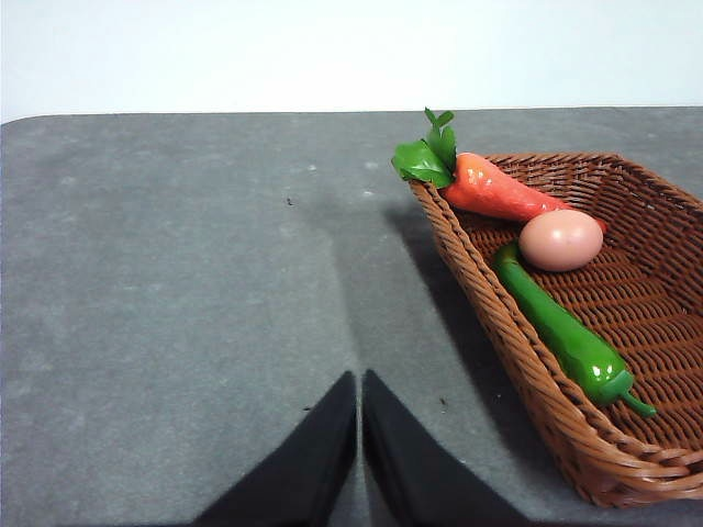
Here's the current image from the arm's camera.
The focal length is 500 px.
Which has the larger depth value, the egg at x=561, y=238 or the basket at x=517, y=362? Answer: The egg.
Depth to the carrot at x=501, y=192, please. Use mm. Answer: 376 millimeters.
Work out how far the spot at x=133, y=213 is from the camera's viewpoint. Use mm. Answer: 451 millimeters.
